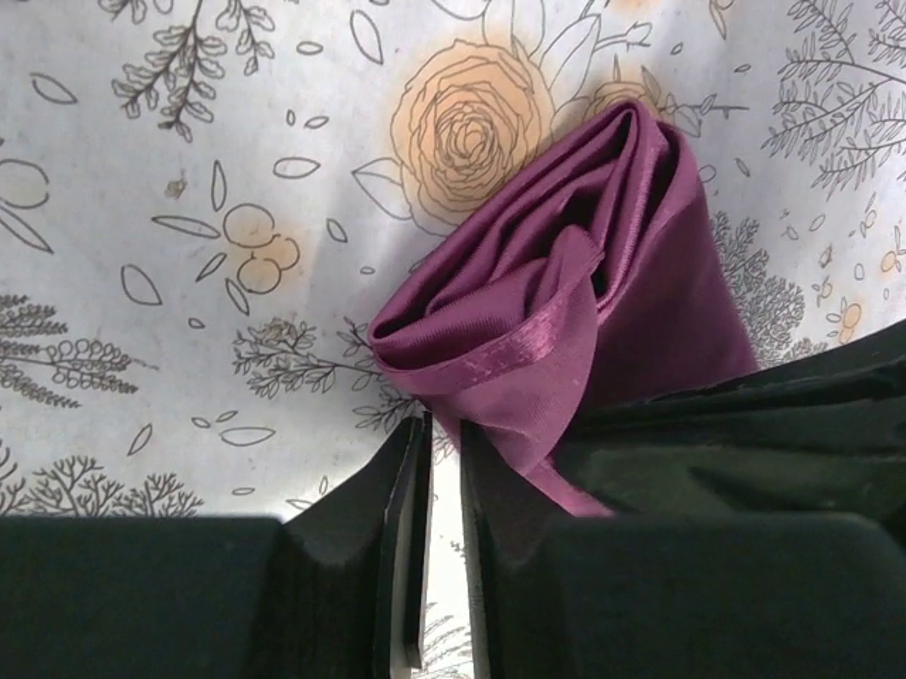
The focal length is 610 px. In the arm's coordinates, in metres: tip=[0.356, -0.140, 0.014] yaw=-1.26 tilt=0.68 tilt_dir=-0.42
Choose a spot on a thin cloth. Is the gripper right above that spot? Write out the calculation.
Thin cloth: pixel (560, 315)
Going straight down, the gripper lands at: (440, 423)
Error right in the picture ~ 0.015 m
Error up in the picture ~ 0.033 m
Picture right, in the arm's axes = (cos(yaw), sin(yaw)) = (cos(-1.26), sin(-1.26)) = (0.306, -0.952)
Picture up, in the arm's axes = (-sin(yaw), cos(yaw)) = (0.952, 0.306)
Move = error right * picture right + error up * picture up = 0.015 * (0.306, -0.952) + 0.033 * (0.952, 0.306) = (0.036, -0.004) m
New position = tip + move = (0.356, -0.140) + (0.036, -0.004) = (0.392, -0.144) m
Length of the move = sqrt(0.036**2 + (-0.004)**2) = 0.036 m
Lined up (within 0.02 m)? 0.036 >= 0.02, so no
